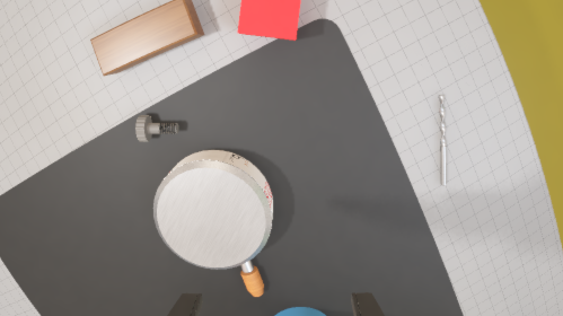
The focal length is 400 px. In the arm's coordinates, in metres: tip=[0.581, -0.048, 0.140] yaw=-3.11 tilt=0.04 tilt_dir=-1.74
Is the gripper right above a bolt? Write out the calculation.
Bolt: at (152, 128)
Spot straight below the gripper: (280, 188)
Offset right in the image ≈ -0.090 m
Offset up in the image ≈ 0.051 m
Image right, in the arm's axes = (cos(yaw), sin(yaw)) = (cos(-3.11), sin(-3.11)) = (-1.000, -0.032)
Image up, in the arm's axes = (-sin(yaw), cos(yaw)) = (0.032, -1.000)
Move = offset right × image right + offset up × image up = -0.090 × (-1.000, -0.032) + 0.051 × (0.032, -1.000) = (0.092, -0.048) m
Target = tip + move = (0.581, -0.048) + (0.092, -0.048) = (0.673, -0.096) m
Length of the move = √(0.092² + (-0.048)²) = 0.104 m
Lined up (within 0.02 m)? 0.104 ≥ 0.02, so no
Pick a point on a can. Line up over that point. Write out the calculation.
Can: at (214, 210)
Spot straight below the gripper: (280, 188)
Offset right in the image ≈ -0.044 m
Offset up in the image ≈ -0.002 m
Image right, in the arm's axes = (cos(yaw), sin(yaw)) = (cos(-3.11), sin(-3.11)) = (-1.000, -0.032)
Image up, in the arm's axes = (-sin(yaw), cos(yaw)) = (0.032, -1.000)
Move = offset right × image right + offset up × image up = -0.044 × (-1.000, -0.032) + (-0.002) × (0.032, -1.000) = (0.044, 0.003) m
Target = tip + move = (0.581, -0.048) + (0.044, 0.003) = (0.625, -0.045) m
Length of the move = √(0.044² + 0.003²) = 0.044 m
Lined up to begin with (within 0.02 m)? 0.044 ≥ 0.02, so no
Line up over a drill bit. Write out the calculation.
Drill bit: at (442, 142)
Spot straight below the gripper: (280, 188)
Offset right in the image ≈ 0.124 m
Offset up in the image ≈ 0.033 m
Image right, in the arm's axes = (cos(yaw), sin(yaw)) = (cos(-3.11), sin(-3.11)) = (-1.000, -0.032)
Image up, in the arm's axes = (-sin(yaw), cos(yaw)) = (0.032, -1.000)
Move = offset right × image right + offset up × image up = 0.124 × (-1.000, -0.032) + 0.033 × (0.032, -1.000) = (-0.123, -0.037) m
Target = tip + move = (0.581, -0.048) + (-0.123, -0.037) = (0.458, -0.085) m
Length of the move = √((-0.123)² + (-0.037)²) = 0.128 m
Lined up to begin with (within 0.02 m)? 0.128 ≥ 0.02, so no
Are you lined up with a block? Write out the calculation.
Block: at (147, 35)
Spot straight below the gripper: (280, 188)
Offset right in the image ≈ -0.086 m
Offset up in the image ≈ 0.117 m
Image right, in the arm's axes = (cos(yaw), sin(yaw)) = (cos(-3.11), sin(-3.11)) = (-1.000, -0.032)
Image up, in the arm's axes = (-sin(yaw), cos(yaw)) = (0.032, -1.000)
Move = offset right × image right + offset up × image up = -0.086 × (-1.000, -0.032) + 0.117 × (0.032, -1.000) = (0.090, -0.114) m
Target = tip + move = (0.581, -0.048) + (0.090, -0.114) = (0.671, -0.162) m
Length of the move = √(0.090² + (-0.114)²) = 0.145 m
Lined up (within 0.02 m)? 0.145 ≥ 0.02, so no
